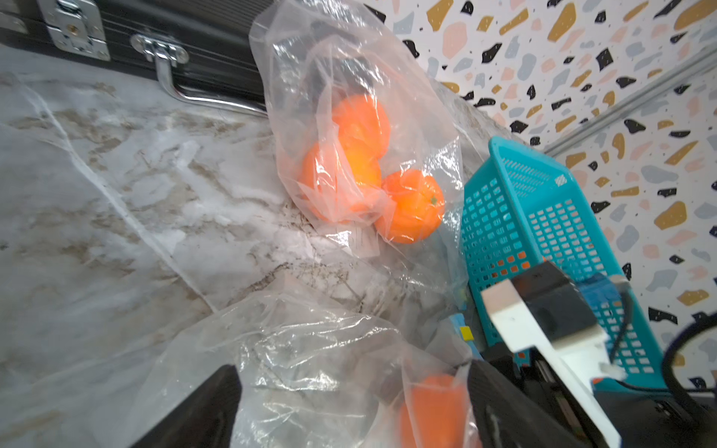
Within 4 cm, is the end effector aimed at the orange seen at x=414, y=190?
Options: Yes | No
No
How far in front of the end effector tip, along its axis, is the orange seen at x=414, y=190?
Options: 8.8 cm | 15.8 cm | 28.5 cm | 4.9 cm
15.8 cm
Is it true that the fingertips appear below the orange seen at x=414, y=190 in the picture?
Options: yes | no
yes
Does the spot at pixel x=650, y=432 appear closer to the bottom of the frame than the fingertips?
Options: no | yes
yes
